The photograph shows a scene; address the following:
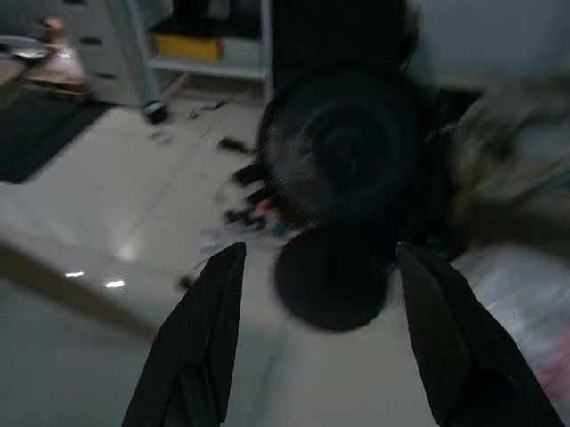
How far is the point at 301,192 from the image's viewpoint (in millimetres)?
666

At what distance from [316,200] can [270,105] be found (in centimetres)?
18.8

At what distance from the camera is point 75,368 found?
2.819 feet

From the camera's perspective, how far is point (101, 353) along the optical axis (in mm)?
876

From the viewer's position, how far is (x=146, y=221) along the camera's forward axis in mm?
1127

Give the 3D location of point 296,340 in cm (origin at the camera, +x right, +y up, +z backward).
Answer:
(2.5, -31.6, -87.6)

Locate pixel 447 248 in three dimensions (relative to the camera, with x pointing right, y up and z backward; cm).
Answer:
(38.0, -9.1, -85.0)

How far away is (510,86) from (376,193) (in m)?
0.430

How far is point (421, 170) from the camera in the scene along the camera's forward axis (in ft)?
2.042

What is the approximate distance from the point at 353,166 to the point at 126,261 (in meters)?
0.720

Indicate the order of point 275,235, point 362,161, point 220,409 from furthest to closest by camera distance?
point 275,235 → point 362,161 → point 220,409

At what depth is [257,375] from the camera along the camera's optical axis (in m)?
0.829

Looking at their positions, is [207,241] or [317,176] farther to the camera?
[207,241]

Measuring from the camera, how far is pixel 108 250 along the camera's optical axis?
3.464ft

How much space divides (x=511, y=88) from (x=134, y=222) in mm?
1064

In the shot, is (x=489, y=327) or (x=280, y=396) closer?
(x=489, y=327)

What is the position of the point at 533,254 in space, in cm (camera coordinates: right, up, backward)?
(46.4, -8.5, -67.8)

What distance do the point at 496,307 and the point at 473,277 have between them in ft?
0.284

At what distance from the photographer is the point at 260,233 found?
3.485ft

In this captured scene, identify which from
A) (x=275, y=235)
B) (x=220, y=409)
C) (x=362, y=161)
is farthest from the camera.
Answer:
(x=275, y=235)

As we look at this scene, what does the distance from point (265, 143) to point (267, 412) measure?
0.576m

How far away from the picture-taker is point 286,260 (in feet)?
3.255

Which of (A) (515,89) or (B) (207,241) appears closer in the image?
(A) (515,89)
